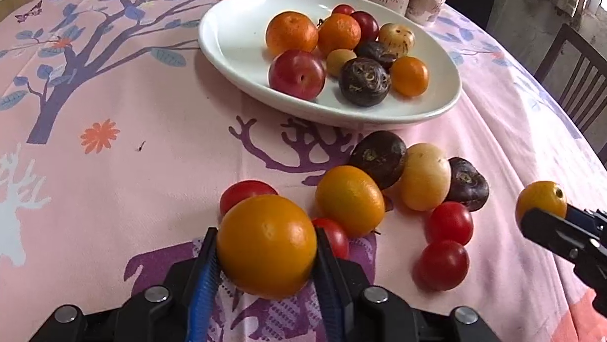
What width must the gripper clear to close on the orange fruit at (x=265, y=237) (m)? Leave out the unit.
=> 0.034
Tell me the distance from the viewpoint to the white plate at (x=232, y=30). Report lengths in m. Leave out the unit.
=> 0.288
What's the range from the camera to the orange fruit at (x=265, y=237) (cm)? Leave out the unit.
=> 9.4
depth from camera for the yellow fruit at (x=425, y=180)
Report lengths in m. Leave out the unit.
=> 0.163
